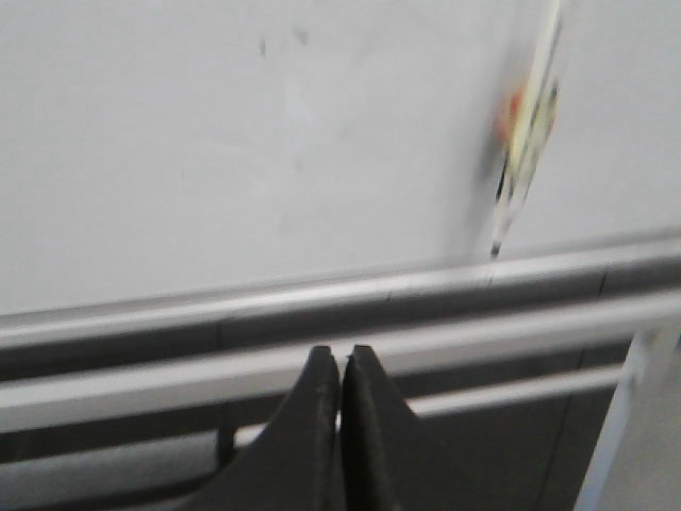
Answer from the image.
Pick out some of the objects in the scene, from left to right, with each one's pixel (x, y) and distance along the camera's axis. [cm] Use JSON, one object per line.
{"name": "white metal rail", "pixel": [21, 330], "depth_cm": 26.6}
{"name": "white metal rail", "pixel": [92, 395], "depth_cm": 29.1}
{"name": "white metal rail", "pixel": [588, 379], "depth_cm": 38.6}

